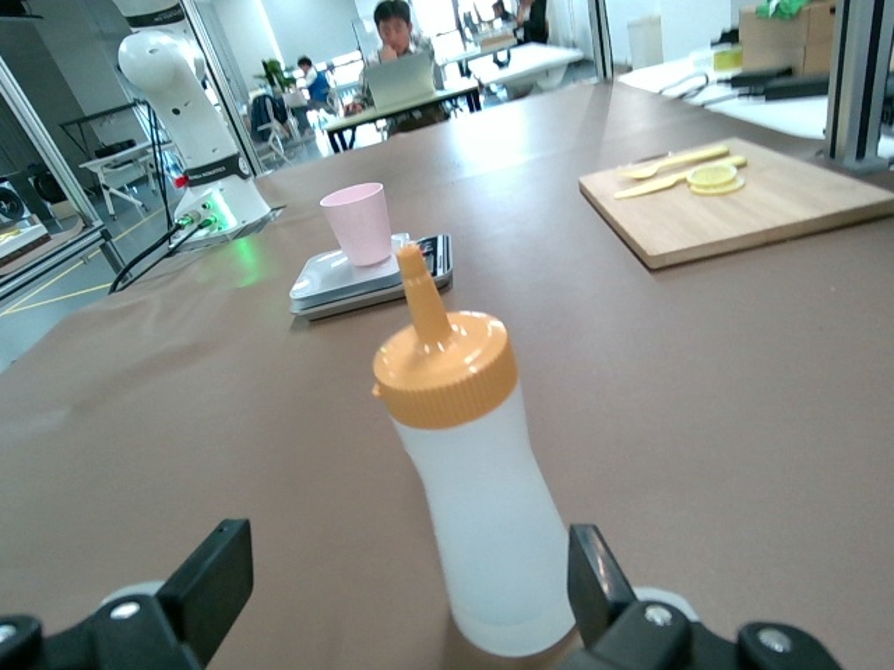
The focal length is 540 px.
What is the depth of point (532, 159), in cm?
104.3
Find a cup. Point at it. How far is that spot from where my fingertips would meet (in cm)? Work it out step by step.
Where the fingertips would meet: at (414, 534), depth ≈ 16.4 cm
Cup: at (355, 210), depth ≈ 61.1 cm
Ahead = object depth - fingertip depth = 61.1 - 16.4 = 44.7 cm
Right of the fingertips ≈ -9.6 cm
Down from the fingertips ≈ -20.4 cm
Total distance = √(ahead² + right² + down²) = √(44.7² + (-9.6)² + (-20.4)²) = 50.1 cm
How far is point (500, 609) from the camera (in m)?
0.239
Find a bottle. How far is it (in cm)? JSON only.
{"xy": [449, 387], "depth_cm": 18.4}
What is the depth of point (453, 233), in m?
0.791
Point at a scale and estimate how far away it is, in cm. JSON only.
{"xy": [330, 286], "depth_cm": 63.5}
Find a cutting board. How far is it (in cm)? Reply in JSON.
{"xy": [789, 198], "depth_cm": 56.8}
